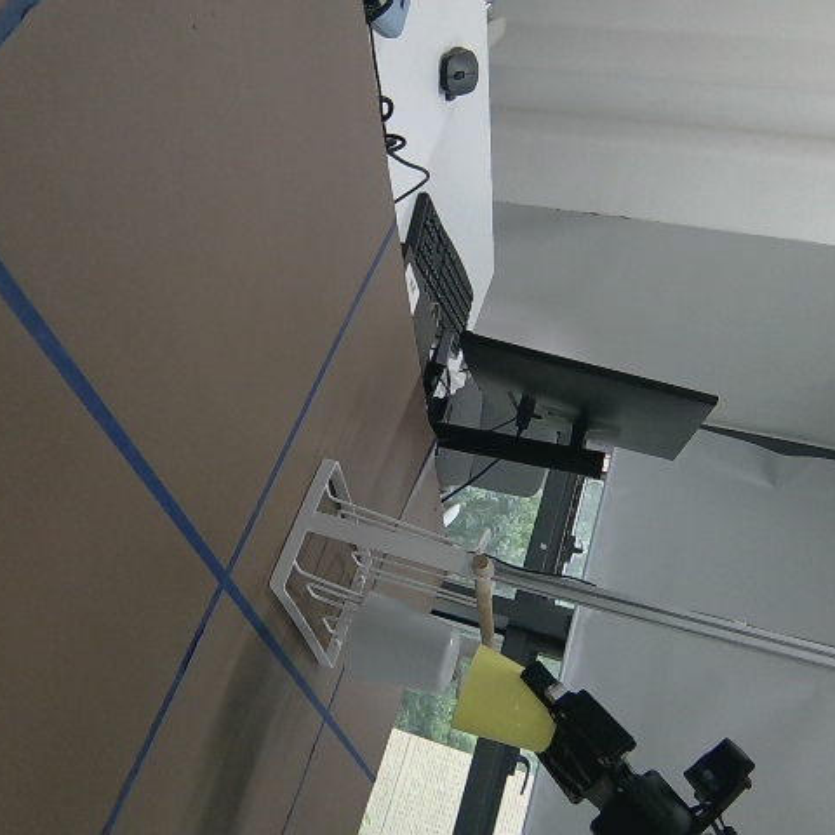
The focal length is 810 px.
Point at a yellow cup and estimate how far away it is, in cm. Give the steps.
Location: (500, 708)
Edges: (463, 685), (548, 713)
Apparent size = √((548 - 463)² + (713 - 685)²) = 89 px
Actual size ≈ 7.6 cm
Distance from the camera = focal length · actual size / apparent size = 810 · 7.6 / 89 = 69.2 cm
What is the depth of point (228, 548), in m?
0.600
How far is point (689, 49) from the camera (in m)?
2.401
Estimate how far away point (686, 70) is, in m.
2.372
